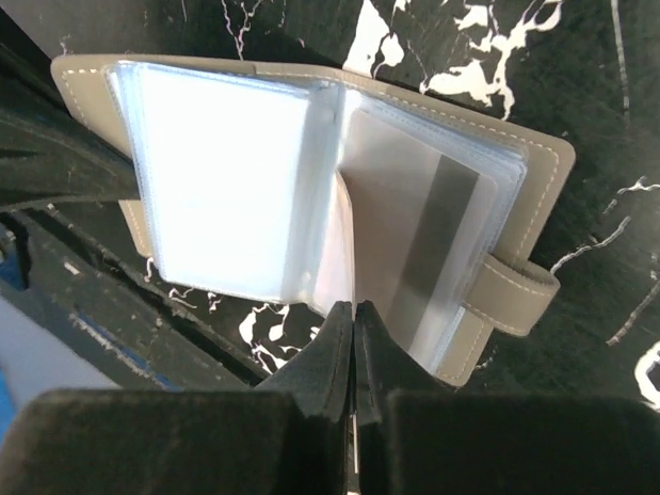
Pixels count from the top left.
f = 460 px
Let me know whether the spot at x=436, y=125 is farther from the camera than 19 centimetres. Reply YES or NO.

NO

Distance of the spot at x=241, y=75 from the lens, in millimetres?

145 millimetres

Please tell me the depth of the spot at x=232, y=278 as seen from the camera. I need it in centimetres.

18.9 centimetres

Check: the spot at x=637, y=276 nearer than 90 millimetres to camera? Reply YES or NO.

NO

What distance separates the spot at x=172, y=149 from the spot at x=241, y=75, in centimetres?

3.3 centimetres

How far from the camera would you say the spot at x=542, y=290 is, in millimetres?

141 millimetres

